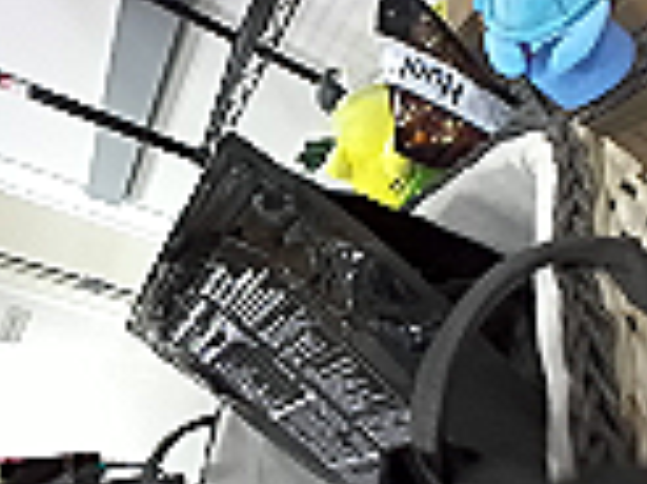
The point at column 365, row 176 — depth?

~82cm

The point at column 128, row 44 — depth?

~108cm

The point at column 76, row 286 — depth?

~295cm

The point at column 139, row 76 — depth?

~115cm

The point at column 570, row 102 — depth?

~60cm

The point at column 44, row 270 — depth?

~285cm

